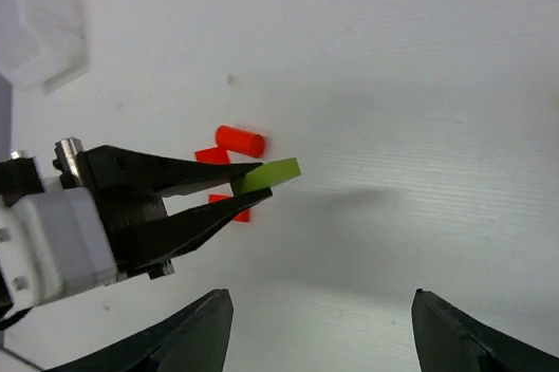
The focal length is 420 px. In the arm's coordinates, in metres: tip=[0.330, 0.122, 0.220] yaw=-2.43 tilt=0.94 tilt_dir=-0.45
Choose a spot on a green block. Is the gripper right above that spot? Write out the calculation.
Green block: at (273, 173)
Where the gripper would land: (451, 261)
Gap right in the picture ≈ -0.096 m
Gap up in the picture ≈ 0.064 m
Picture right, in the arm's axes = (cos(yaw), sin(yaw)) = (cos(-2.43), sin(-2.43)) = (-0.757, -0.653)
Picture up, in the arm's axes = (-sin(yaw), cos(yaw)) = (0.653, -0.757)
Move = gap right × picture right + gap up × picture up = -0.096 × (-0.757, -0.653) + 0.064 × (0.653, -0.757) = (0.114, 0.014) m
Goal = tip + move = (0.330, 0.122) + (0.114, 0.014) = (0.444, 0.136) m
Length of the move = √(0.114² + 0.014²) = 0.115 m
Lined up (within 0.02 m)? 0.115 ≥ 0.02, so no
